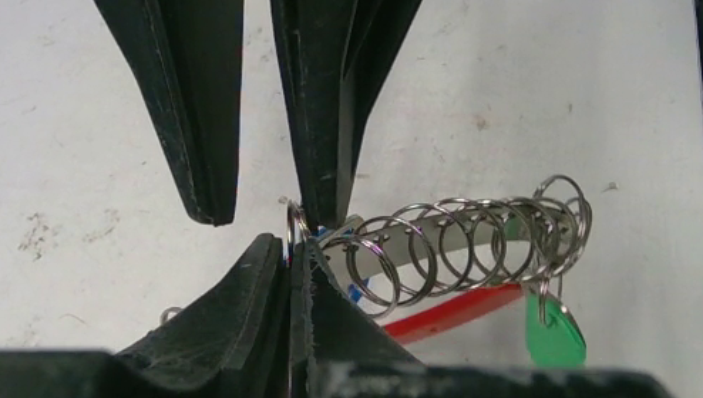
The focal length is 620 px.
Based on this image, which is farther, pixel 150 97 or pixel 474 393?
pixel 150 97

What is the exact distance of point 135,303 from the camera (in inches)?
12.23

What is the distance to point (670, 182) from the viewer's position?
270mm

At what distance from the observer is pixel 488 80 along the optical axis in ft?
1.086

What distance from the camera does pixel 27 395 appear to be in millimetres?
31

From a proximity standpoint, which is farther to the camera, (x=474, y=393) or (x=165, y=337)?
(x=165, y=337)

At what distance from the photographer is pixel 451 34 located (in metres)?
0.359

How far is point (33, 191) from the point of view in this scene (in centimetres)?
38.6

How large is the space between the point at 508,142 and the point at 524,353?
10.6cm

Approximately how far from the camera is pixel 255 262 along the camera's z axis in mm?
120

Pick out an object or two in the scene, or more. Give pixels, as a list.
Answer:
- keyring (466, 242)

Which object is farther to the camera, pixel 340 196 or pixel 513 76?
pixel 513 76

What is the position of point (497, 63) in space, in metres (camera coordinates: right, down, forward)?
(0.078, -0.074, 0.336)

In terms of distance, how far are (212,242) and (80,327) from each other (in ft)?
0.266

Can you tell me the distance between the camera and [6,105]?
45.3 cm

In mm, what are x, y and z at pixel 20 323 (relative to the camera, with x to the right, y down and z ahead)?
(-180, 68, 325)

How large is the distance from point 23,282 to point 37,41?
0.249 m

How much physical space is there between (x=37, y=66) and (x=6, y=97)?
0.115ft
